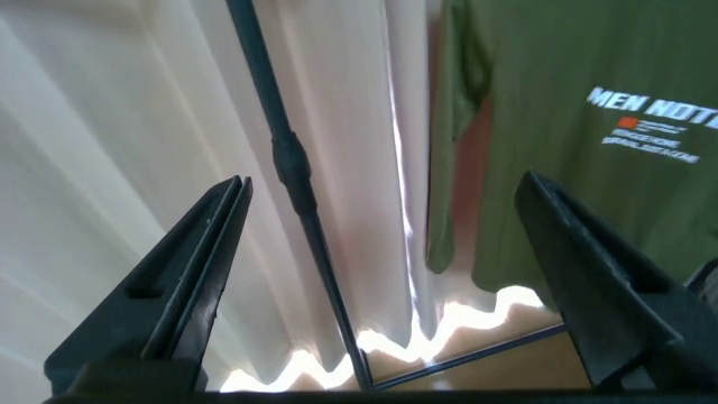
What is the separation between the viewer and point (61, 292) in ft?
1.946

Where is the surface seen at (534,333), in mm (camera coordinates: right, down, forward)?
(463, 344, 947)

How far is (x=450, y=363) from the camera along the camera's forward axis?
934 mm

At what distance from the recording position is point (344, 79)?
50.2 centimetres

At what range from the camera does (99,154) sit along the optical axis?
46.1cm

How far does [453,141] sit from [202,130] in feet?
1.217

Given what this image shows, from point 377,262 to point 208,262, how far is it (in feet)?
2.191

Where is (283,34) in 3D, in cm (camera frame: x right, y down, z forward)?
(-9.4, -21.7, 48.0)

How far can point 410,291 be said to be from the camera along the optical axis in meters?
0.830

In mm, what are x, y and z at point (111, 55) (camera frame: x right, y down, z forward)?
(-279, -166, 420)

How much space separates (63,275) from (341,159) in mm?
477

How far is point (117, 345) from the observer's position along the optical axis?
0.282 ft

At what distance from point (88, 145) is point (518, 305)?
1.022 metres

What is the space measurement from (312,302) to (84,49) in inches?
23.10

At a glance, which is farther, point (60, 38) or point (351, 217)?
point (351, 217)

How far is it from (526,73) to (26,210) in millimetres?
672

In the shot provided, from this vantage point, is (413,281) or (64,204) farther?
(413,281)

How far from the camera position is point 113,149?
46.3cm

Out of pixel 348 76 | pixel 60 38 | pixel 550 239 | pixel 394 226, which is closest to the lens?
pixel 550 239

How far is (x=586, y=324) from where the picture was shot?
11.4 cm

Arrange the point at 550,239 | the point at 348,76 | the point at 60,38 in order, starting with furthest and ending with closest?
the point at 348,76
the point at 60,38
the point at 550,239

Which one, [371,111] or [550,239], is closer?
[550,239]

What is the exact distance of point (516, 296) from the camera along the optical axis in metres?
1.020
